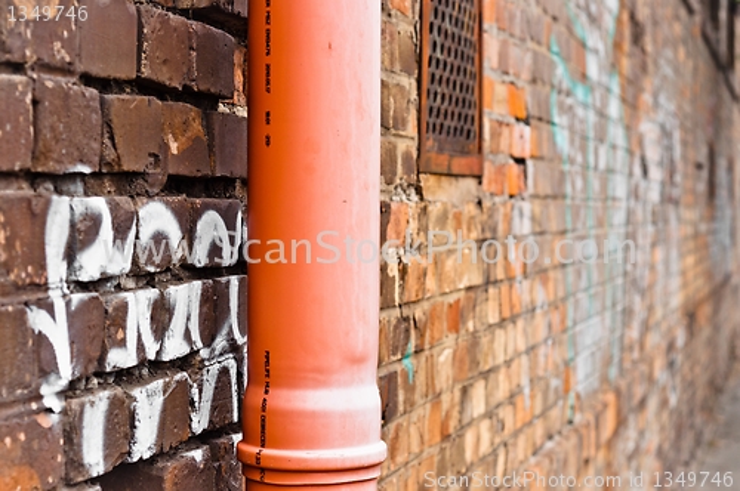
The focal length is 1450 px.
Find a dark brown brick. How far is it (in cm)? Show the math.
Location: (65, 127)
Edge pixels: (61, 80), (71, 170)
Size in the image = √((71 - 61)² + (170 - 80)²) = 91 px
Actual size ≈ 6.8 cm
Depth = focal length × actual size / size in the image = 1450 × 6.8 / 91 = 108.4 cm
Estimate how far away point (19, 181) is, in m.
1.062
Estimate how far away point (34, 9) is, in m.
1.063
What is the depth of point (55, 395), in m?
1.082
